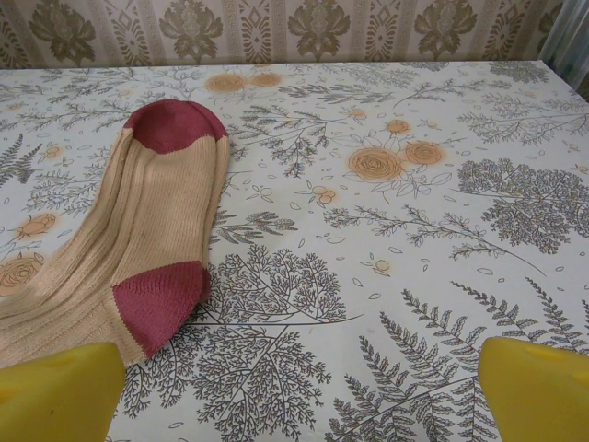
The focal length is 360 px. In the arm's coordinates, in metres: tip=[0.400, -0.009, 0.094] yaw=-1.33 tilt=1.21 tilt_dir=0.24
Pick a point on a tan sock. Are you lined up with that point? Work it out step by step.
Tan sock: pixel (138, 221)
Going straight down, the gripper lands at: (302, 436)
Offset right in the picture ≈ -0.098 m
Offset up in the picture ≈ 0.115 m
Picture right, in the arm's axes = (cos(yaw), sin(yaw)) = (cos(-1.33), sin(-1.33)) = (0.238, -0.971)
Picture up, in the arm's axes = (-sin(yaw), cos(yaw)) = (0.971, 0.238)
Move = offset right * picture right + offset up * picture up = -0.098 * (0.238, -0.971) + 0.115 * (0.971, 0.238) = (0.088, 0.123) m
New position = tip + move = (0.400, -0.009) + (0.088, 0.123) = (0.488, 0.114) m
Distance to move = sqrt(0.088^2 + 0.123^2) = 0.151 m
Lined up (within 0.02 m)? 0.151 >= 0.02, so no
